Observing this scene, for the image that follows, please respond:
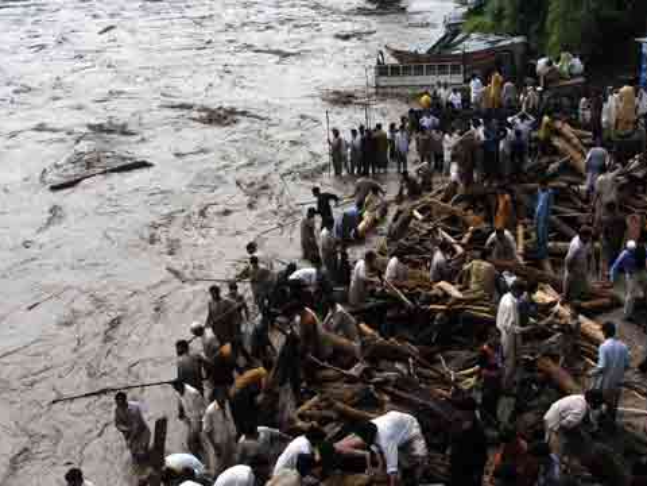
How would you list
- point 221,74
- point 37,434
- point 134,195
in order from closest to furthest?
point 37,434, point 134,195, point 221,74

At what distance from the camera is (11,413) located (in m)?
12.0

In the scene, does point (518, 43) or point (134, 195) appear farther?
point (518, 43)

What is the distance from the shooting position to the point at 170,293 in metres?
15.7

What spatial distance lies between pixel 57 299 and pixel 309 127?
45.2 feet

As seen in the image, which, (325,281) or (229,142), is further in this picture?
(229,142)

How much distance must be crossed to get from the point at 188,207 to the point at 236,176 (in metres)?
2.69

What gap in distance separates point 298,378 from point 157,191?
43.4 feet

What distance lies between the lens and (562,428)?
26.5 feet

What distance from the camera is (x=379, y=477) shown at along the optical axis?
25.5ft

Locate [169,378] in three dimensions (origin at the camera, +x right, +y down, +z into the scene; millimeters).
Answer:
(-2596, 2278, 12567)

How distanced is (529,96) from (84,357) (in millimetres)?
14016

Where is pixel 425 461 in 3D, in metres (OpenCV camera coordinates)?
(1.05, 2.25, 7.79)

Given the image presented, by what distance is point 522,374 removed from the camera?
33.2 feet

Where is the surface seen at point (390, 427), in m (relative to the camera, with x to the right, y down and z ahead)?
(0.67, 1.84, 7.56)

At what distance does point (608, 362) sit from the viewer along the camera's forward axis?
9069 mm

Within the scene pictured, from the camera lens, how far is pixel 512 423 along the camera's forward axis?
9105 mm

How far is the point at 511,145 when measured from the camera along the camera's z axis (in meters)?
17.2

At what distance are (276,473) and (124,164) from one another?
18.7 m

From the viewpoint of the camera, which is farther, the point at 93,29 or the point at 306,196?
the point at 93,29

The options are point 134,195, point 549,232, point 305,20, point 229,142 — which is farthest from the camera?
point 305,20

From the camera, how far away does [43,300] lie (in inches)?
631

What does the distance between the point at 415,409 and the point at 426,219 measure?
708 cm
